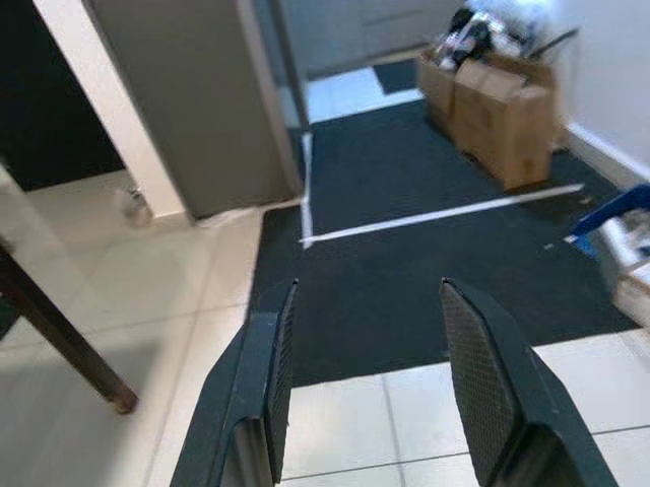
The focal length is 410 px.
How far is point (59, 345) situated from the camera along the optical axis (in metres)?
0.835

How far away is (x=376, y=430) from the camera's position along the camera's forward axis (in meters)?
0.798

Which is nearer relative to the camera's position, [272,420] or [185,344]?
[272,420]

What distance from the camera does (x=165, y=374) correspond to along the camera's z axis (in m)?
1.021

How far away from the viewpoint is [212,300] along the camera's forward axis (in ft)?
3.939

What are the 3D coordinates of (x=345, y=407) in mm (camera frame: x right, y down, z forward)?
(43, 350, 848)

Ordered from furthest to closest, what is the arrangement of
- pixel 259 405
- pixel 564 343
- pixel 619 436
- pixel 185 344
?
pixel 185 344 > pixel 564 343 > pixel 619 436 > pixel 259 405

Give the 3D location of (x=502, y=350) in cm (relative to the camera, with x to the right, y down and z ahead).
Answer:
(3.3, 2.1, 7.6)

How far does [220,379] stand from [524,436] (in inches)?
2.06

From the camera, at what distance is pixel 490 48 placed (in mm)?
1381

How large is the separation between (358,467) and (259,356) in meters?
0.792

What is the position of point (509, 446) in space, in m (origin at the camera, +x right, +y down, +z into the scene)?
(0.032, 0.036, 0.071)

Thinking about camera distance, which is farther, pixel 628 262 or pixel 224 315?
pixel 224 315

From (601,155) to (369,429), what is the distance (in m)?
1.048

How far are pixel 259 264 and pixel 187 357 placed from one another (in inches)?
14.12

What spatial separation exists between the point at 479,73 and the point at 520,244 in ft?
1.933

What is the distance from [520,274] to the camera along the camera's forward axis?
100.8 centimetres

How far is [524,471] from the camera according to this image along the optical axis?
71 mm

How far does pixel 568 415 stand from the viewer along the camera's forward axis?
0.218ft

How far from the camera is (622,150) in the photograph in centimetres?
116.4

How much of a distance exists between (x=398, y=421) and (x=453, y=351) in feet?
2.563

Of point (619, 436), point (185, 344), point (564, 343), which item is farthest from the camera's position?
point (185, 344)

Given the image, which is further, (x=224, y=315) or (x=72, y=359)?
(x=224, y=315)
